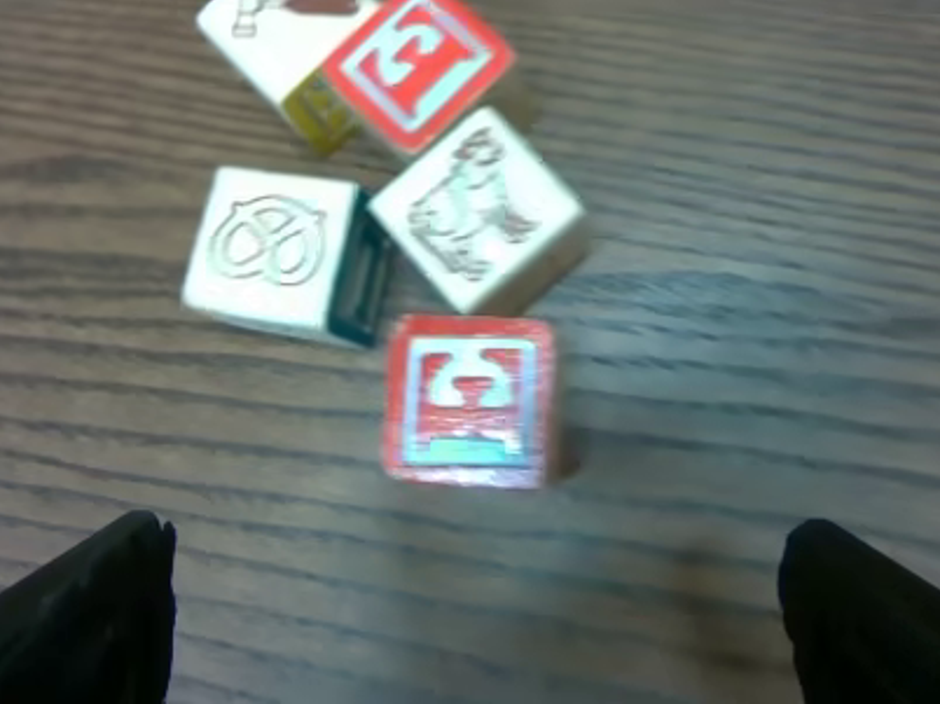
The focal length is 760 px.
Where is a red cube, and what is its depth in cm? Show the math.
Location: (468, 405)
Edge pixels: (383, 397), (558, 405)
Size in the image = √((558 − 383)² + (405 − 397)²) = 175 px
Physical size ≈ 3.1 cm
Depth = focal length × physical size / size in the image = 760 × 3.1 / 175 = 13.5 cm
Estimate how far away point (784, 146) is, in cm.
16.7
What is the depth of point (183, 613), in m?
0.162
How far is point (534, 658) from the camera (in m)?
0.150
